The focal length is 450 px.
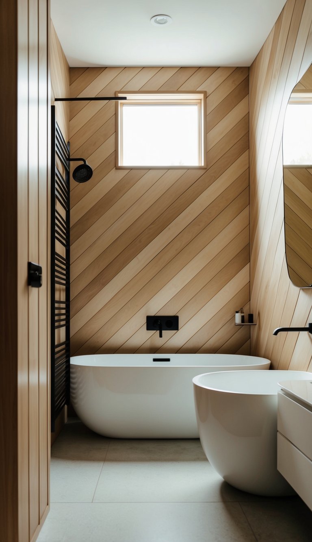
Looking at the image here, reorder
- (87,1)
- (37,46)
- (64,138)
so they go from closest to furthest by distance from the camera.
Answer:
(37,46)
(87,1)
(64,138)

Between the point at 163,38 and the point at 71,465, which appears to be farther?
the point at 163,38

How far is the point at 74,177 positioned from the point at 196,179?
3.49 ft

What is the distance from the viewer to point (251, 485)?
7.04 ft

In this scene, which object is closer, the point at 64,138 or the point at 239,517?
the point at 239,517

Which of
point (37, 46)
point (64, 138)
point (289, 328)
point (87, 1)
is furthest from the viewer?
point (64, 138)

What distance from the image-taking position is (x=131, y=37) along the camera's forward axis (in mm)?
3303

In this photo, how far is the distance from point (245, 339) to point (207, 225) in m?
1.00

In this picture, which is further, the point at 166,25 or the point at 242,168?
the point at 242,168

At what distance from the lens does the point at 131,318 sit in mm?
3691

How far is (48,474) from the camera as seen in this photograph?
2004mm

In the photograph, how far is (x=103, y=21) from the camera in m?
3.11

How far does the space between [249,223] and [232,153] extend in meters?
0.62

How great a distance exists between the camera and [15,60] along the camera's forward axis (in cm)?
148

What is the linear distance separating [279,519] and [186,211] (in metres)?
2.39

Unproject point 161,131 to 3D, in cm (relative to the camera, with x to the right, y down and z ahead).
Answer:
(5, -120, 387)

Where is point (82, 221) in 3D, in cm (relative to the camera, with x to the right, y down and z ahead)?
(-61, -41, 372)

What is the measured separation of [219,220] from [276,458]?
7.07 feet

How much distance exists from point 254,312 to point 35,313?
2.25 m

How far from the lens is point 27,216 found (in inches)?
65.3

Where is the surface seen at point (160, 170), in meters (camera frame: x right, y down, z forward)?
(0.04, -0.85, 3.76)

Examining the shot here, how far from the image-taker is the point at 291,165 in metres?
2.70

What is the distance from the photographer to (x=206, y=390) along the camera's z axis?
7.16 ft
